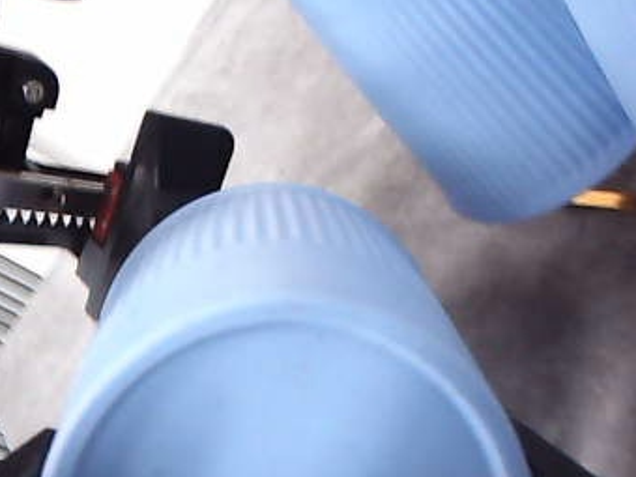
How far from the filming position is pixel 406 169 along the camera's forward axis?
0.40 m

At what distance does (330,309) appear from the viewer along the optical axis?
3.57 inches

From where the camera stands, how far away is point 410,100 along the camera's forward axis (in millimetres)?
237

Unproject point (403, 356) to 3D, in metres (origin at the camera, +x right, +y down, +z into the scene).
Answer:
(0.009, 0.013, 0.092)

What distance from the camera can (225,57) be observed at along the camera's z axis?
0.72 meters

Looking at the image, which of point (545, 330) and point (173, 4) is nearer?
point (545, 330)

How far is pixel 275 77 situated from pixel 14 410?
0.34 m

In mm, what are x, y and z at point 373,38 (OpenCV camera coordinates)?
(14, -53, 224)

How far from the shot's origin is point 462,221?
1.144 feet

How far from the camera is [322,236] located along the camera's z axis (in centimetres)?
11.9

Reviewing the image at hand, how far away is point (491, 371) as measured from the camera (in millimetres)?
293

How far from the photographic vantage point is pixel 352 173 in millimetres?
444

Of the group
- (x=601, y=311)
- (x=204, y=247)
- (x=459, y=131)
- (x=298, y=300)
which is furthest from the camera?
(x=601, y=311)

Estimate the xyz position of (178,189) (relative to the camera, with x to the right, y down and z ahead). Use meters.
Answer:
(-0.042, -0.015, 0.250)

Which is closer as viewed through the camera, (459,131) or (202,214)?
(202,214)

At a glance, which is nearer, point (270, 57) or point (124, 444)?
point (124, 444)

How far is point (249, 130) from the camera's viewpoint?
58.9 cm

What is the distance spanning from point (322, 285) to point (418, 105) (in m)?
0.15

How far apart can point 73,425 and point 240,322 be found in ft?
0.07

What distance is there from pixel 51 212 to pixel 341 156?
0.23 m

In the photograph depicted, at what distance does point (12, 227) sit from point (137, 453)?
0.17m

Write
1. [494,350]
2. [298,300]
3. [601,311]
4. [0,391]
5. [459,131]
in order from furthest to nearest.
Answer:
[0,391]
[494,350]
[601,311]
[459,131]
[298,300]

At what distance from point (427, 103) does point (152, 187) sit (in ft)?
0.27
